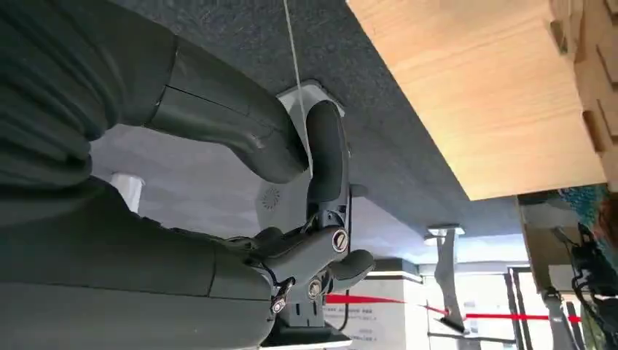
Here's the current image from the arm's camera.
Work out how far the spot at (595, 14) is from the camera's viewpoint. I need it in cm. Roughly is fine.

12 cm

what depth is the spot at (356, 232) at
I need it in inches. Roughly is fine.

150 in

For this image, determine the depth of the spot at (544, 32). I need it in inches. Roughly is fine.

9 in

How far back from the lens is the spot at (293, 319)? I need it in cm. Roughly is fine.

104 cm

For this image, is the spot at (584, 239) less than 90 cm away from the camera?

no

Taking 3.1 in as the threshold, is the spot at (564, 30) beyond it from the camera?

yes

